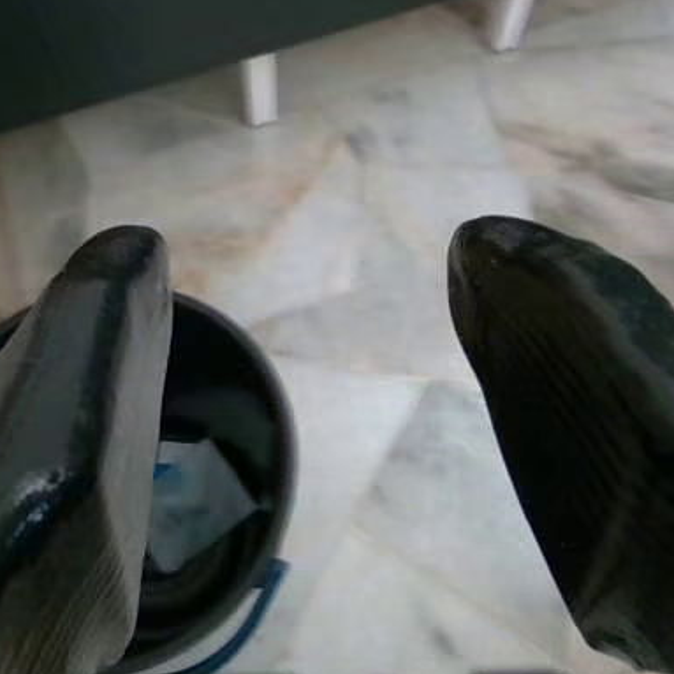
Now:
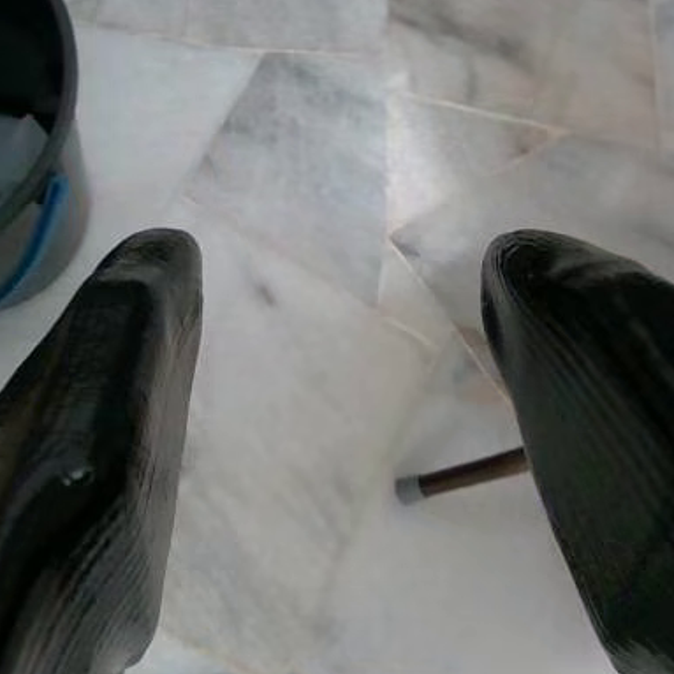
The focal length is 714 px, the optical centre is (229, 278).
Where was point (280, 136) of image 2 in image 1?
[448, 466]
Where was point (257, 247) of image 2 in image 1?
[432, 586]
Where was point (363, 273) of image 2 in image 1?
[548, 622]
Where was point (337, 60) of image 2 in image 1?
hidden
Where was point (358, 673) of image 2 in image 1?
out of view
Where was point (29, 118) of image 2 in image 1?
[207, 444]
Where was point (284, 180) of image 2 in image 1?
[455, 512]
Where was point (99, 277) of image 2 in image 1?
on the gripper
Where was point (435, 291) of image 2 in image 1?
hidden
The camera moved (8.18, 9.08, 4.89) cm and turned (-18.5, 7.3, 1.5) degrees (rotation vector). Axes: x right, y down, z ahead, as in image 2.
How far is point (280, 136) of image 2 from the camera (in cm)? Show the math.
Same point in image 1: (448, 466)
Lens distortion: small
With the camera's turn undone = (448, 466) rotated by (18.5, -7.3, -1.5) degrees = (348, 225)
Shift in y = 225 − 136 = 89 px
Pixels from centre = 225 − 278 = -53 px
Depth = (focal length × move down − pixels from centre × move ahead) ÷ shift = (714 × 9.08 − (-53) × 4.89) ÷ 89 = (6483.12 − (-259.17)) ÷ 89 = 6742.29 ÷ 89 = 75.8 cm
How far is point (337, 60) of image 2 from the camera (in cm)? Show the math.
Same point in image 1: hidden, so can't triangulate
Depth ≈ 77.9 cm
